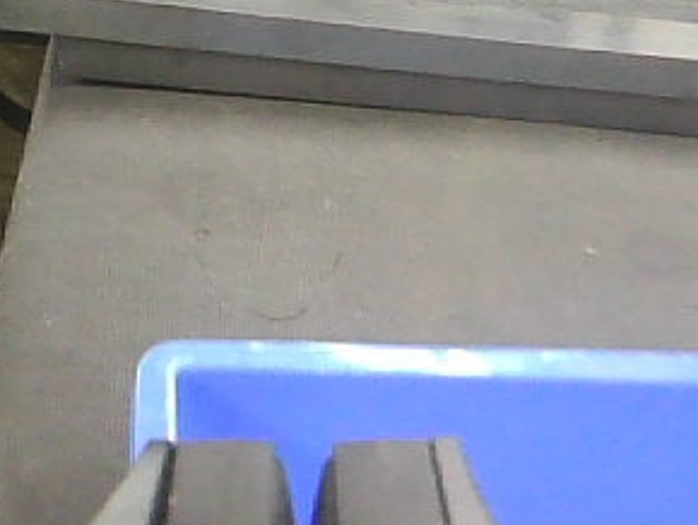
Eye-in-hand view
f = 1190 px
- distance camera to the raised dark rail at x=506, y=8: 1135 mm.
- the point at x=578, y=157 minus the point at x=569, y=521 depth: 451 mm.
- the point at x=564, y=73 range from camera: 1005 mm.
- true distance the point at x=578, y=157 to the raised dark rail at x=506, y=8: 208 mm.
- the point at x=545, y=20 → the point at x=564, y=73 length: 142 mm.
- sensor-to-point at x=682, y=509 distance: 562 mm.
